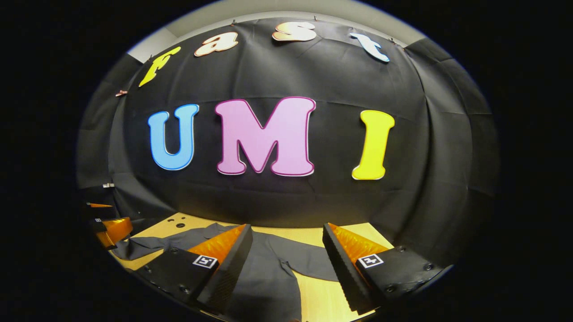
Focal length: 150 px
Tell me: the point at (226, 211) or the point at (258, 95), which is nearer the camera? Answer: point at (258, 95)
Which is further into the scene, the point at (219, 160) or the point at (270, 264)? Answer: point at (219, 160)
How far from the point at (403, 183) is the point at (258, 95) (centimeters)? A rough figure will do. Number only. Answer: 83
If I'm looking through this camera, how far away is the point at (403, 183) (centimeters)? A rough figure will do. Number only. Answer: 57
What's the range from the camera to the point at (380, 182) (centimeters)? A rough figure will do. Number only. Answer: 57
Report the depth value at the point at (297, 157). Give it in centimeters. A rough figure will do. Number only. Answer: 54
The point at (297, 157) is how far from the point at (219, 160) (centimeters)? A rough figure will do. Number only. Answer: 32
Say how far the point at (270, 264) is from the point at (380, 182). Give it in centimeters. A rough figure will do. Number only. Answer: 60
